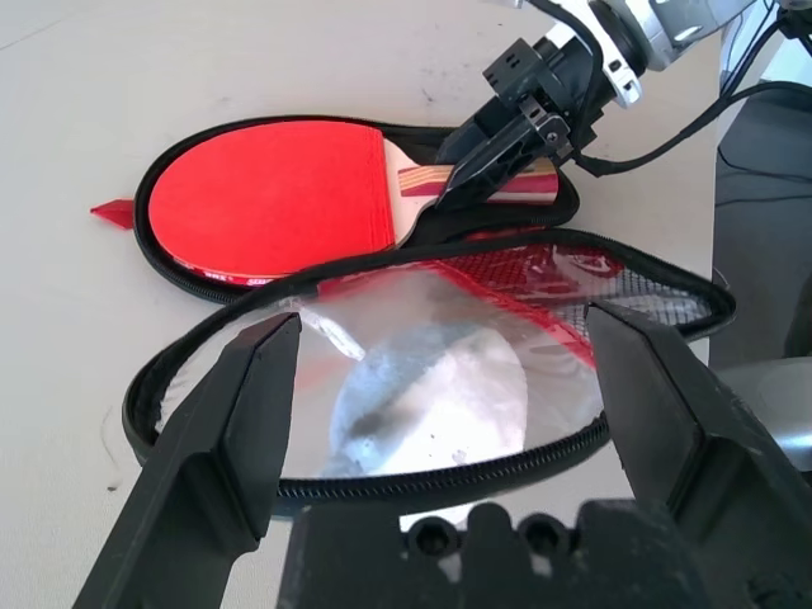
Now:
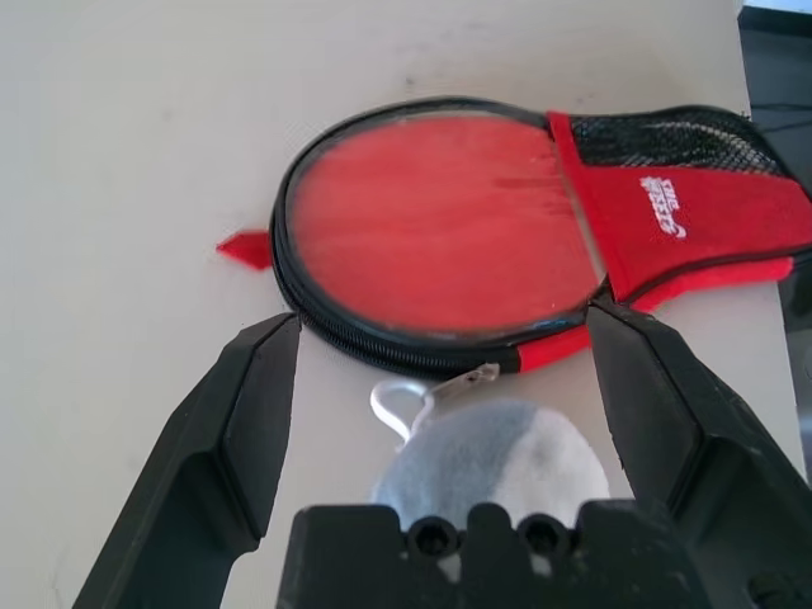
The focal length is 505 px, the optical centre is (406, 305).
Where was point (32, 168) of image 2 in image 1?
[90, 134]
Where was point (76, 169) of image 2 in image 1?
[127, 140]
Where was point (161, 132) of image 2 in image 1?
[203, 118]
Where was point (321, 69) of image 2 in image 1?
[347, 83]
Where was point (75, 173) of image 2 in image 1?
[126, 143]
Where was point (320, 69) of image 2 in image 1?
[346, 82]
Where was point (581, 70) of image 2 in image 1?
hidden
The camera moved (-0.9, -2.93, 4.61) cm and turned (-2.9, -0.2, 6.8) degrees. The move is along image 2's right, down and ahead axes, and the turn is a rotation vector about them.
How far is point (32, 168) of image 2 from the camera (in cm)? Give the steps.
Match in image 1: (90, 134)
Lens distortion: small
Without the rotation = (90, 134) rotated by (2.9, 0.2, -6.8) degrees = (67, 145)
Disparity in x = 67 - 32 = 35 px
Pixels from centre = 67 - 406 = -339 px
Depth = (focal length * move right - pixels from centre * move ahead) / disparity = (505 * (-0.9) - (-339) * 4.61) / 35 = (-454.5 - (-1562.79)) / 35 = 1108.29 / 35 = 31.7 cm
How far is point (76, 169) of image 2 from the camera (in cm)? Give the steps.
Match in image 1: (127, 140)
Lens distortion: small
Without the rotation = (127, 140) rotated by (2.9, 0.2, -6.8) degrees = (105, 147)
Disparity in x = 105 - 76 = 29 px
Pixels from centre = 105 - 406 = -301 px
Depth = (focal length * move right - pixels from centre * move ahead) / disparity = (505 * (-0.9) - (-301) * 4.61) / 29 = (-454.5 - (-1387.61)) / 29 = 933.11 / 29 = 32.2 cm
